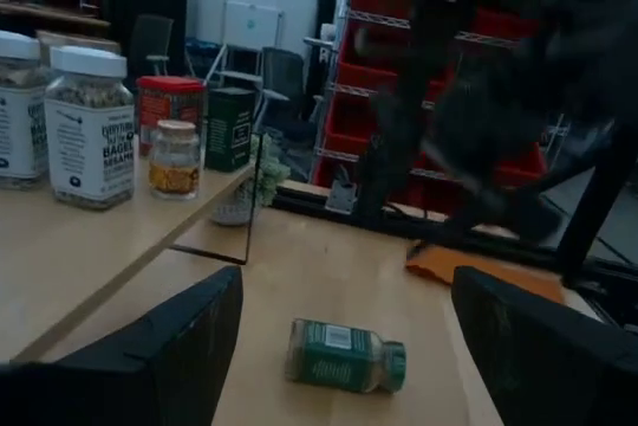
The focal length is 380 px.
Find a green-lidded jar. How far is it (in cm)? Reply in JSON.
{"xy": [339, 356], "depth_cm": 33.6}
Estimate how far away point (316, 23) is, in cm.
476.3
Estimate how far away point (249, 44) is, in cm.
495.0
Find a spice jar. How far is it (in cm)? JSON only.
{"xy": [0, 81], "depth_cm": 25.5}
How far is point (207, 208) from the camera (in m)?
0.331
